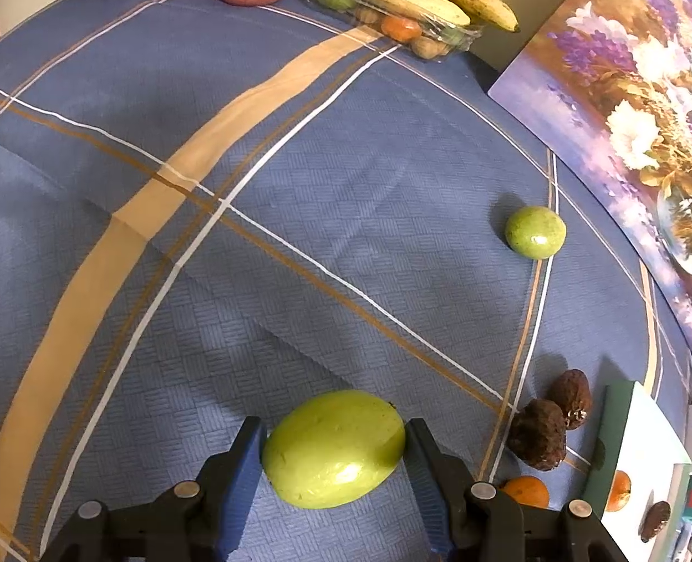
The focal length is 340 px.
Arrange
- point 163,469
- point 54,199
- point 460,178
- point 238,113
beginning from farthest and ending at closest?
point 460,178 > point 238,113 > point 54,199 > point 163,469

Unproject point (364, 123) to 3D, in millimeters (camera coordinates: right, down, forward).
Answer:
(13, -108, 214)

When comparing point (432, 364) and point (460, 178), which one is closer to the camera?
point (432, 364)

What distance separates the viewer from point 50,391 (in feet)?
0.339

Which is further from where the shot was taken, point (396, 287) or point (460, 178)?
point (460, 178)

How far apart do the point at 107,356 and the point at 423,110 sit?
267mm

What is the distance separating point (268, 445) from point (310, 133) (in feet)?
0.572

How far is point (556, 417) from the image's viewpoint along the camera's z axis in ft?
0.501

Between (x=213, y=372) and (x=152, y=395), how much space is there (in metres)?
0.029

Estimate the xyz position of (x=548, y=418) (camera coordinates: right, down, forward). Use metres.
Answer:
(0.112, 0.070, 0.150)

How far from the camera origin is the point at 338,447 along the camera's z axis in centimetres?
9.2

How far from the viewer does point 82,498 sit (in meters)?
0.091

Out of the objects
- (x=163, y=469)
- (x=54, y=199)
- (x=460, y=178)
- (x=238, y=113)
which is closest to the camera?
(x=163, y=469)

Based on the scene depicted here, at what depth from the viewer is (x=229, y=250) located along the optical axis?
0.507ft

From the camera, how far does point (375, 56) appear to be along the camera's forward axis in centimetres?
25.8

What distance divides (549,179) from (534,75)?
11.6 centimetres

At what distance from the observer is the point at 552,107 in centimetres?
28.0

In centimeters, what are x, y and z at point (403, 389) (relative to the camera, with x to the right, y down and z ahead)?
(2.9, 5.3, 15.9)

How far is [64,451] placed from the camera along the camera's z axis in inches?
3.78

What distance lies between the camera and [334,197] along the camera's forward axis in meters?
0.184

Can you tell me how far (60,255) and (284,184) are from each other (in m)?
0.124

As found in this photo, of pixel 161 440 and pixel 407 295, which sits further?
pixel 407 295

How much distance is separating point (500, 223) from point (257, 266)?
0.563 feet
